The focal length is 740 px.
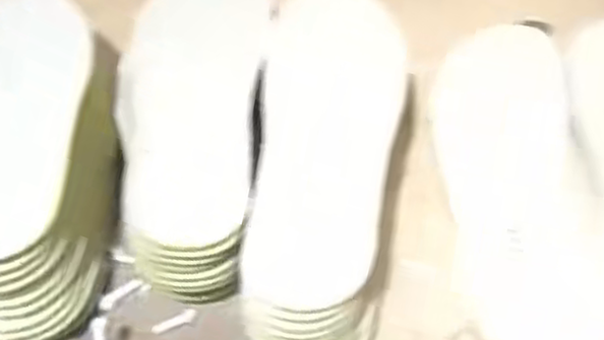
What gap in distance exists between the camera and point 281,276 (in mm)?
385

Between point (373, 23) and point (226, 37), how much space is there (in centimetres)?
10.0

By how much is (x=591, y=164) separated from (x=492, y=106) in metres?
0.073

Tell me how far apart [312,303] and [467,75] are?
20.7 centimetres

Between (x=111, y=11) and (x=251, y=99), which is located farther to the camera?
(x=111, y=11)

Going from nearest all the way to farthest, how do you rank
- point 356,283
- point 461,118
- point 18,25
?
point 356,283 → point 461,118 → point 18,25

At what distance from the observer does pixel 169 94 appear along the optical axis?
48.5cm

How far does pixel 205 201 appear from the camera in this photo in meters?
0.420

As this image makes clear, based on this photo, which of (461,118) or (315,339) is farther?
(461,118)

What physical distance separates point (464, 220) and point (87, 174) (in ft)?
0.758

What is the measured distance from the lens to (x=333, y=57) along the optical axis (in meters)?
0.495

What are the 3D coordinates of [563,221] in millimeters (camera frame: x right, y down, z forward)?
(157, 31, 433)

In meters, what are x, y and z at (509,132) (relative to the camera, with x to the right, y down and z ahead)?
(0.132, -0.023, 0.467)

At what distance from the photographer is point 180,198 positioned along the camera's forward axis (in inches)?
16.59

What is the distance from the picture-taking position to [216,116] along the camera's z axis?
468 mm

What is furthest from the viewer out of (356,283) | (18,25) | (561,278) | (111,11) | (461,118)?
(111,11)

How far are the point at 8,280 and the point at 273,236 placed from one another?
14.1 centimetres

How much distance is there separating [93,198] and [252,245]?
135 mm

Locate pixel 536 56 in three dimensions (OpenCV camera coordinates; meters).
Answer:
(0.164, -0.078, 0.518)

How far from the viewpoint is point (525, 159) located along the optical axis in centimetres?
45.6

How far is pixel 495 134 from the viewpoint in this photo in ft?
1.528

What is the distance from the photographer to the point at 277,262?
1.274 ft

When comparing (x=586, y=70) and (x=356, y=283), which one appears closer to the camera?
(x=356, y=283)
